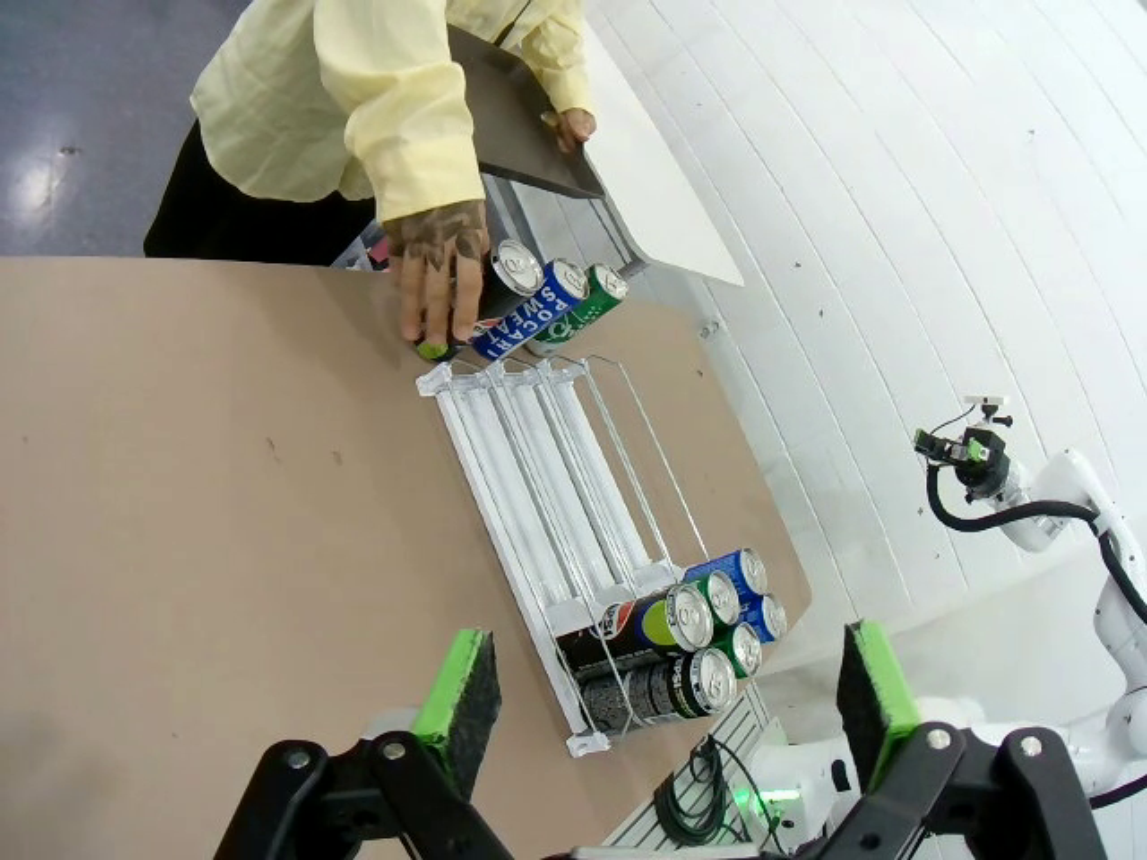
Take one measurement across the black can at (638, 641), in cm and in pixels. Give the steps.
Actual size: about 5.6 cm
Opposite edges: (626, 602), (645, 664)
Size in pixels = sqrt((645 - 626)^2 + (664 - 602)^2) = 65 px
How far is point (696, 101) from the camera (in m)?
2.045
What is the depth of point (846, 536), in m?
1.893
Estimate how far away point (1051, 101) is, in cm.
134.2
